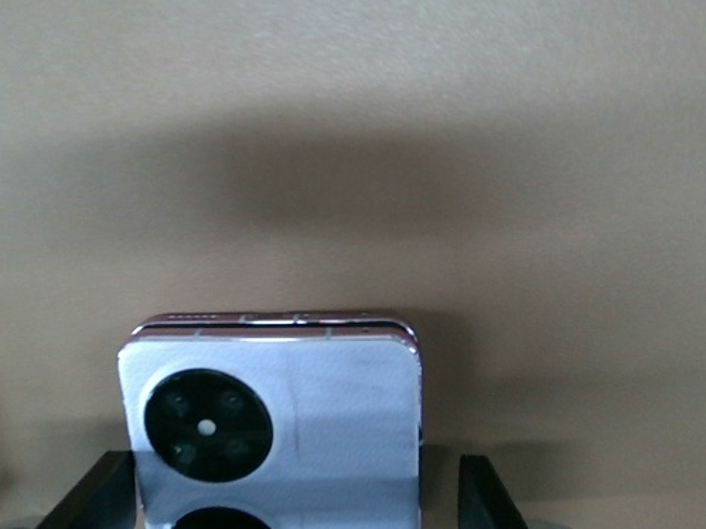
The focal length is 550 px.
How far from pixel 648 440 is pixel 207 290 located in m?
0.123

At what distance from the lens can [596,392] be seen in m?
0.144

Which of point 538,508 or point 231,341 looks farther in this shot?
point 538,508

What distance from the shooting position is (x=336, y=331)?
130 millimetres

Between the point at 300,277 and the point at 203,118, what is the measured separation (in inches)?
1.77

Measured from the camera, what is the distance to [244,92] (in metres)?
0.125

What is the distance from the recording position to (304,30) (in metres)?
0.120

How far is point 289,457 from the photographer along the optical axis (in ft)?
0.445

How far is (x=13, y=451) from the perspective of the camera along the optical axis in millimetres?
156

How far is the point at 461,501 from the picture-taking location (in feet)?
0.473

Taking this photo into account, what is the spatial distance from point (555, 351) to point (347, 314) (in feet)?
0.177

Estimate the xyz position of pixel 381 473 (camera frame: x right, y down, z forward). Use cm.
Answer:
(0.7, 5.2, 13.6)

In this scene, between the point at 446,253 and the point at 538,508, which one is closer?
the point at 446,253

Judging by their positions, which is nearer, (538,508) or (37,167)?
(37,167)

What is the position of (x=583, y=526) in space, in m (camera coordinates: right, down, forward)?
(0.065, 0.074, 0.157)

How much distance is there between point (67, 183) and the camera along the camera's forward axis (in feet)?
0.433

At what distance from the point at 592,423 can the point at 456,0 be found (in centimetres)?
11.1

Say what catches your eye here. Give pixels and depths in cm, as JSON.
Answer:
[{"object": "lilac phone", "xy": [280, 444], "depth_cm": 13.5}]
